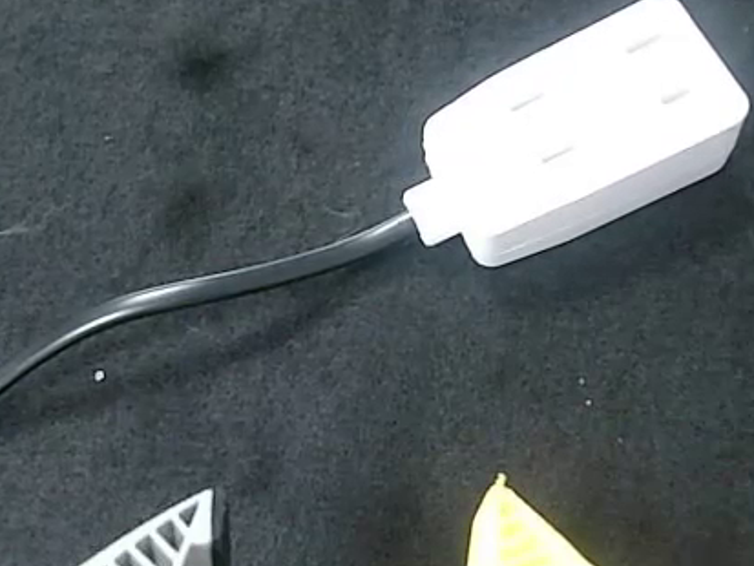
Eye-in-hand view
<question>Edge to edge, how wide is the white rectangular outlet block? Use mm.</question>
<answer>Around 33 millimeters, I'd say.</answer>
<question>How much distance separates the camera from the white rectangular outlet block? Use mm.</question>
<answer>I'd estimate 146 millimeters.</answer>
